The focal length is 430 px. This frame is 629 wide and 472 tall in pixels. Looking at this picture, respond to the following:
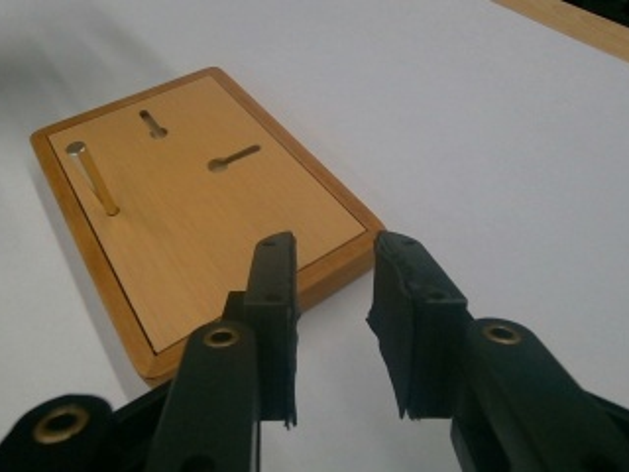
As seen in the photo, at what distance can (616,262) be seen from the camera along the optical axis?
8.47 inches

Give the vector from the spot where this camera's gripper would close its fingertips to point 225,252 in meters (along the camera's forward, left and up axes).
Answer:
(0.075, 0.044, -0.001)

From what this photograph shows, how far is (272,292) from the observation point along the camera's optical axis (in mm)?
80

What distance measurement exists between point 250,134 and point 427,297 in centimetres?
18.0

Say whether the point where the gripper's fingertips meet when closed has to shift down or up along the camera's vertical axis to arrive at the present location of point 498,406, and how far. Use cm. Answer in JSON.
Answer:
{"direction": "down", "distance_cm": 1.7}

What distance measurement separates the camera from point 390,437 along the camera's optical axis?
16.4cm

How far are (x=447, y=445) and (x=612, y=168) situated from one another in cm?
19.5

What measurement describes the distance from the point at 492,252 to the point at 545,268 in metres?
0.03

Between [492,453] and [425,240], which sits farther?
[425,240]

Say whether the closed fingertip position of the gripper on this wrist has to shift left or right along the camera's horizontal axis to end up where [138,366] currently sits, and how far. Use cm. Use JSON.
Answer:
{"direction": "left", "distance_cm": 7.0}

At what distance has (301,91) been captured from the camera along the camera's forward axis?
11.57 inches

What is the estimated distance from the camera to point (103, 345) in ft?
0.60

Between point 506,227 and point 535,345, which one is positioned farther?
point 506,227

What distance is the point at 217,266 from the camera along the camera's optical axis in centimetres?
18.3

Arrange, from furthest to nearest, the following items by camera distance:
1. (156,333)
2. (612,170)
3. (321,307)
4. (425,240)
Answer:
(612,170), (425,240), (321,307), (156,333)

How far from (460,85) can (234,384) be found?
0.29 metres

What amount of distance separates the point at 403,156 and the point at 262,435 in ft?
0.56

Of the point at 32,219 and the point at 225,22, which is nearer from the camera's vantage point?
the point at 32,219

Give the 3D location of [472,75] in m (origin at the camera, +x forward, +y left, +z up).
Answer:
(0.309, -0.113, 0.115)

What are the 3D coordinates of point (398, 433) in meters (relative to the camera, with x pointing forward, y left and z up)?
(0.165, -0.032, -0.076)

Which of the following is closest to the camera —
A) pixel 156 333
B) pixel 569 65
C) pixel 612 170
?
pixel 156 333

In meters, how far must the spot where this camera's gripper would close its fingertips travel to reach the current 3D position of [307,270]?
0.07

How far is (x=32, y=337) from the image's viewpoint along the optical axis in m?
0.18

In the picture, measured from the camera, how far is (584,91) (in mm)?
300

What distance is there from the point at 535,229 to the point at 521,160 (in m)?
0.05

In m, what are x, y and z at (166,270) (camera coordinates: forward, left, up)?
(0.181, 0.064, -0.015)

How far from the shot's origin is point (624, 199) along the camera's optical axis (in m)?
0.24
